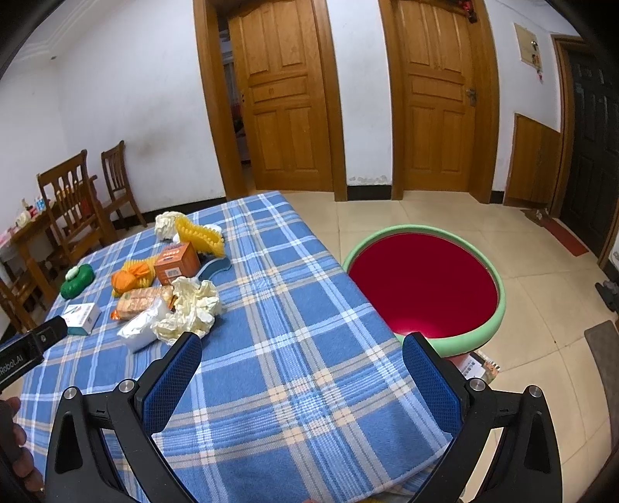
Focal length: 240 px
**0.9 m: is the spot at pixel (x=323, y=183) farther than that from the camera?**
yep

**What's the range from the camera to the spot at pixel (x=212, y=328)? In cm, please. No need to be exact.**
roughly 22 cm

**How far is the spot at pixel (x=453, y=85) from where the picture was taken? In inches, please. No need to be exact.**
roughly 50 in

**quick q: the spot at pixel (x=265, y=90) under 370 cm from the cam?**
yep

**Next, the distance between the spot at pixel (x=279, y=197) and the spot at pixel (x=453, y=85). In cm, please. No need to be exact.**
roughly 202 cm

